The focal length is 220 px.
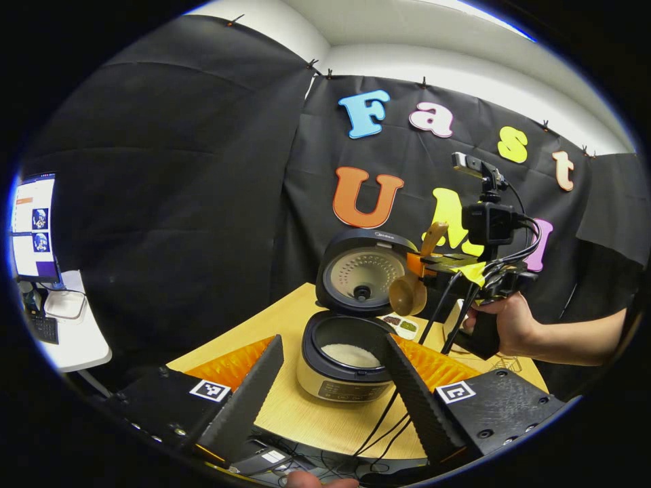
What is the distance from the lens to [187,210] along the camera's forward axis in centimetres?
65.8

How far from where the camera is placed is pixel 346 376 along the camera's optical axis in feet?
0.989

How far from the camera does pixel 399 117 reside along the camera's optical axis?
0.859 meters

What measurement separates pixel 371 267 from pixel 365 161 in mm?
710

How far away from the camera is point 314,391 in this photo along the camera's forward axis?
321 mm

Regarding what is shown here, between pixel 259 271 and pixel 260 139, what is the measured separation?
0.695m

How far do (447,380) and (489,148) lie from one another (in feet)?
3.856

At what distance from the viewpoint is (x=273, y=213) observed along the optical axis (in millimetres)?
1006

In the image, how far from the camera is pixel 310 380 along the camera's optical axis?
31.9 cm

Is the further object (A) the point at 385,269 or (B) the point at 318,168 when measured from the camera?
(B) the point at 318,168

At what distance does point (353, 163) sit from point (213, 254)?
0.771 meters

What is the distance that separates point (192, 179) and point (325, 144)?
645mm

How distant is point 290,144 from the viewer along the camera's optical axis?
0.939 m

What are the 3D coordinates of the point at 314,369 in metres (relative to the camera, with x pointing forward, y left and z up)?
(0.309, 0.022, -0.239)

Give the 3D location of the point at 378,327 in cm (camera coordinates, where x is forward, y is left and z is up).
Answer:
(47.8, -12.6, -23.1)

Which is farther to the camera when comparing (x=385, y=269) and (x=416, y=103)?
(x=416, y=103)

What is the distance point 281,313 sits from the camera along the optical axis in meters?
0.666

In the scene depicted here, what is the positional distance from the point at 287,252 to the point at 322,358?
30.41 inches

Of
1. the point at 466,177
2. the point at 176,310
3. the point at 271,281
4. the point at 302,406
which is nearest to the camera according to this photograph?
the point at 302,406

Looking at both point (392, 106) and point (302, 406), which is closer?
point (302, 406)

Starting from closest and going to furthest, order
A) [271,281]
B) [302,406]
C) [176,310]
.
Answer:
[302,406], [176,310], [271,281]

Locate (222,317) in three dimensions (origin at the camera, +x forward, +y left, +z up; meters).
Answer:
(0.899, 0.498, -0.394)

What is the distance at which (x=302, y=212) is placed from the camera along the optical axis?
101.7 centimetres
